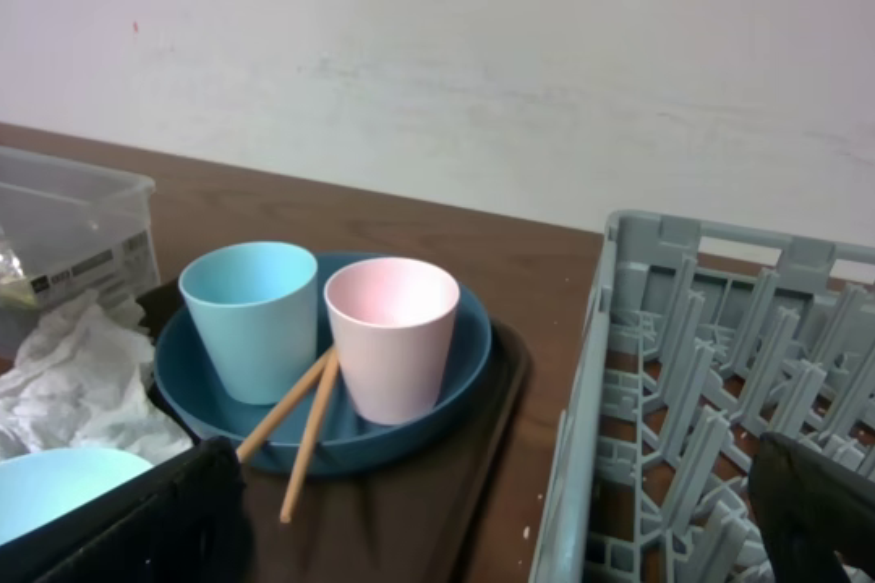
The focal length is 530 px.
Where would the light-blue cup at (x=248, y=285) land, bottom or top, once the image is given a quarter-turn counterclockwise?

bottom

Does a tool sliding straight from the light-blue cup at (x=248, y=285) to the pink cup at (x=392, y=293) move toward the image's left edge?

no

